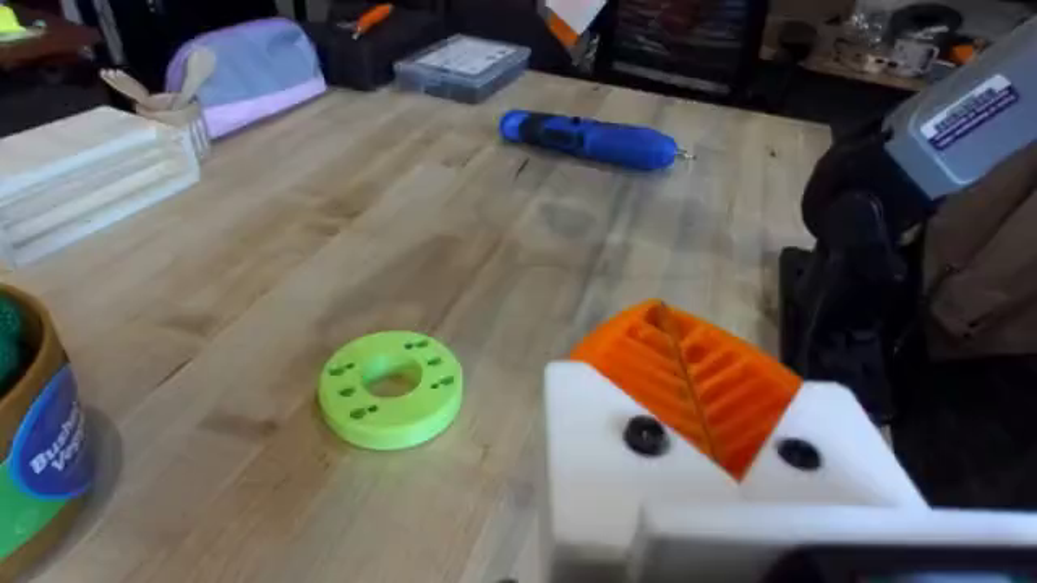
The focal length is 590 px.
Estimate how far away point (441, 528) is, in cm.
31.0
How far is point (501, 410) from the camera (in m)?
0.38
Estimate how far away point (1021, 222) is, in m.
1.26
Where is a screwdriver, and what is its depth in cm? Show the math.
Location: (587, 140)
Endpoints: (500, 125), (676, 154)
Size in the image = sqrt((676 - 500)**2 + (154 - 125)**2) = 178 px
True size ~ 20.6 cm
Depth = focal length * true size / size in the image = 590 * 20.6 / 178 = 68.3 cm
